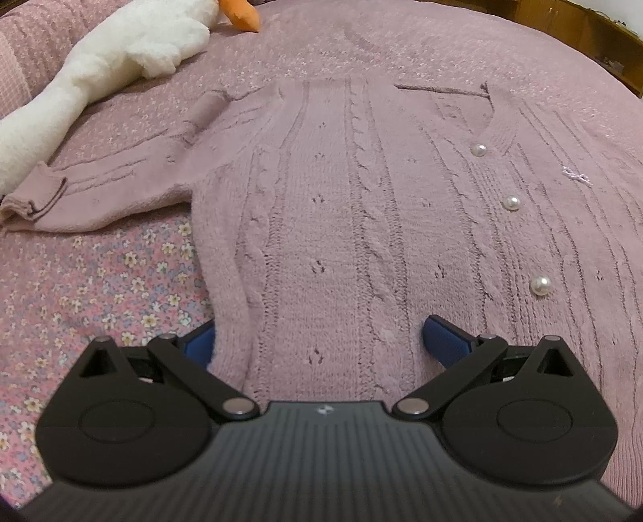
(1) Judging by depth only, is the white plush goose at column 112, row 68 nearer to the viewer than the orange beak at column 240, row 16?
Solution: Yes.
(2) In this picture, how far from the camera is the floral bedsheet at column 100, row 288?
Solution: It's about 16 cm away.
(3) How much distance separates the camera from the point at column 206, row 16?
Solution: The camera is 49 cm from the point at column 206, row 16.
(4) Which is nearest the camera out of the point at column 202, row 351 and the point at column 123, row 164?
Solution: The point at column 202, row 351, it seems.
(5) From the camera's point of view, is the point at column 556, row 106 or the point at column 323, row 357 farther away?
Solution: The point at column 556, row 106 is the more distant one.
(6) How far is the point at column 187, row 30 from where the picture was taken?
Solution: I'd say 40 cm.
(7) From where this photo was taken, how far away is the point at column 291, row 243?
Solution: It's about 18 cm away.
(8) Give me the direct distance from the orange beak at column 240, row 16 to the floral bedsheet at column 100, row 288.
Solution: Around 68 cm, point to point.
